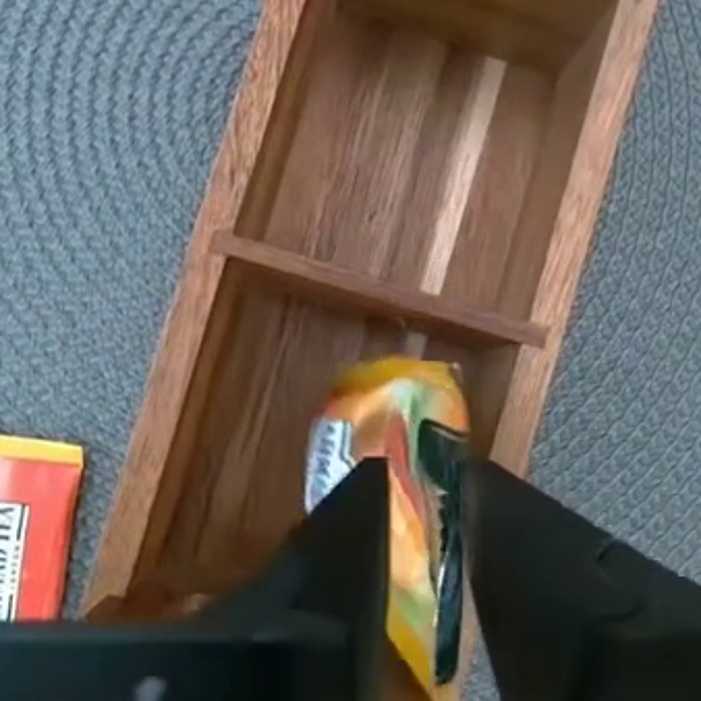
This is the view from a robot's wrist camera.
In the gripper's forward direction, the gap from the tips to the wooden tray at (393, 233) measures 8 centimetres.
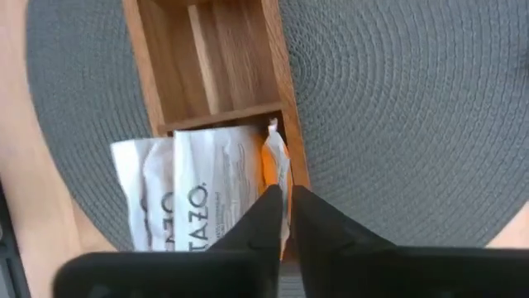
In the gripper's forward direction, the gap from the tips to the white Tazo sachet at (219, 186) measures 2 centimetres.
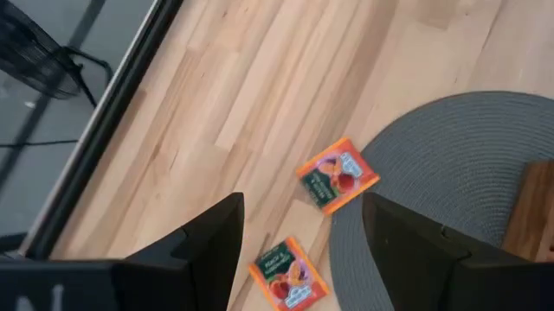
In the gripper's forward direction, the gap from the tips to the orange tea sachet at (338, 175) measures 21 centimetres.
